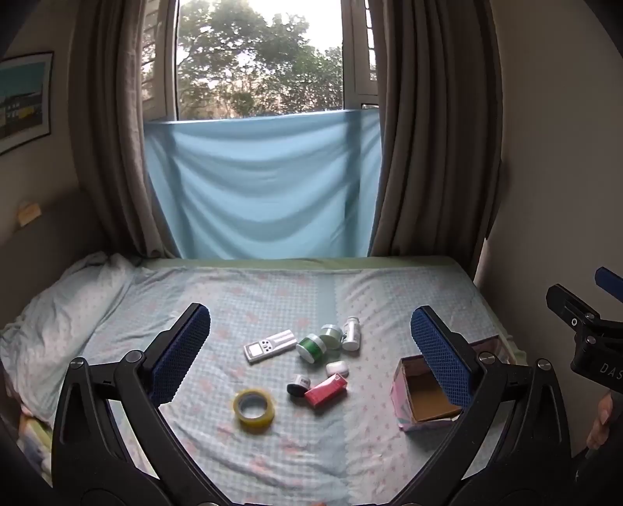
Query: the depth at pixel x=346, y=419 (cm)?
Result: approximately 45 cm
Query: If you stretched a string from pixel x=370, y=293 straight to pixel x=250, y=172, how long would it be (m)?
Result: approximately 0.77 m
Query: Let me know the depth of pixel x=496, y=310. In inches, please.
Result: approximately 33 in
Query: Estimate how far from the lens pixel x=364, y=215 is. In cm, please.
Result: approximately 118 cm
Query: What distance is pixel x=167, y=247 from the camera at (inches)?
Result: approximately 47 in
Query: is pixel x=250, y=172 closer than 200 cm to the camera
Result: yes
